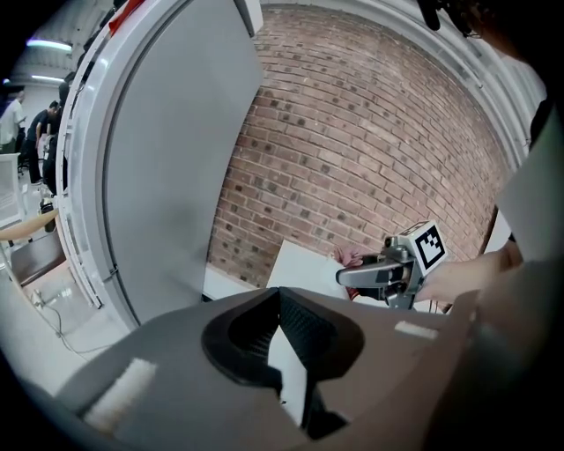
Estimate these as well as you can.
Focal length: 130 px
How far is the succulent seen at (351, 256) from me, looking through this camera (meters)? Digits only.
0.201
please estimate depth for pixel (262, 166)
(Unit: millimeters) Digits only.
631
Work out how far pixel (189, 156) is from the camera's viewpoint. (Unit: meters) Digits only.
0.347
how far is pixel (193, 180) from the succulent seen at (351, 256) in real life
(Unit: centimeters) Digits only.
52.4
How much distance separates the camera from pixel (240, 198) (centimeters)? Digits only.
69.0
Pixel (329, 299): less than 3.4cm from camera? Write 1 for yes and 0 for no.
0
